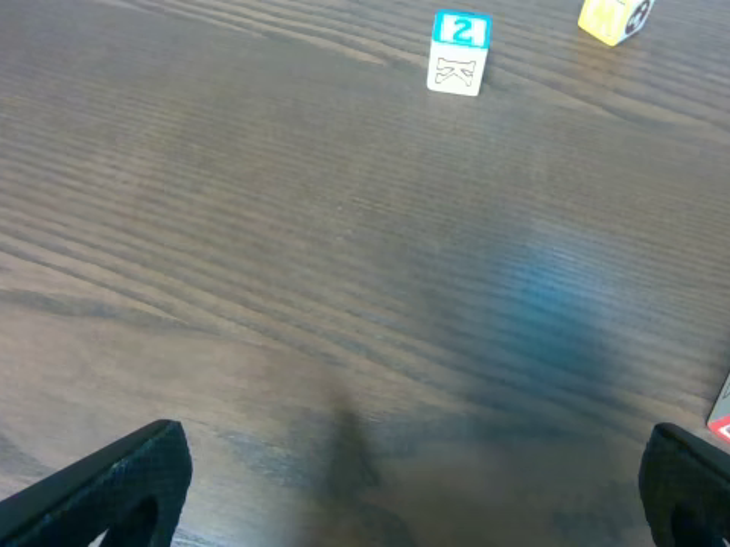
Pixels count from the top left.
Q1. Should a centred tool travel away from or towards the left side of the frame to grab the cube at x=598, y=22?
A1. away from

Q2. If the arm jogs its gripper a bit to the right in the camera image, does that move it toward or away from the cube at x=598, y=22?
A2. toward

